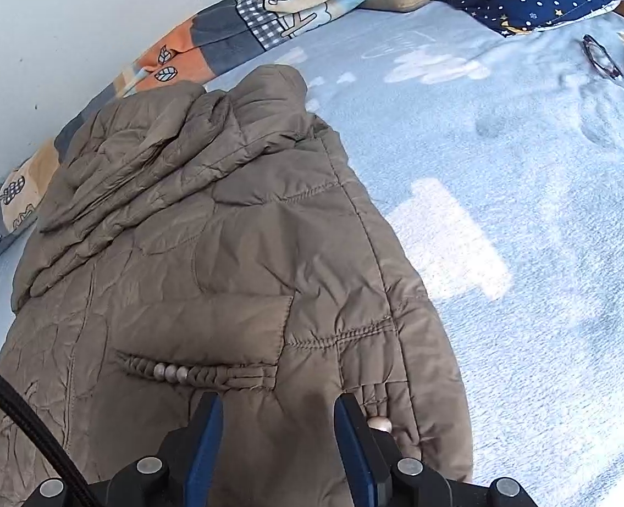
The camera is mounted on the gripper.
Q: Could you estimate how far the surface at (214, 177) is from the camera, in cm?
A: About 30.1 centimeters
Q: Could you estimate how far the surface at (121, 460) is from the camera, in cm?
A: About 15.8 centimeters
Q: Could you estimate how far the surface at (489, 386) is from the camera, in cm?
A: About 14.8 centimeters
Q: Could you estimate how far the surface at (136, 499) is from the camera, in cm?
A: About 5.2 centimeters
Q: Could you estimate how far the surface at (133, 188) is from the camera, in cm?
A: About 31.4 centimeters
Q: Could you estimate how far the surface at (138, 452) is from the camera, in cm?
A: About 15.8 centimeters
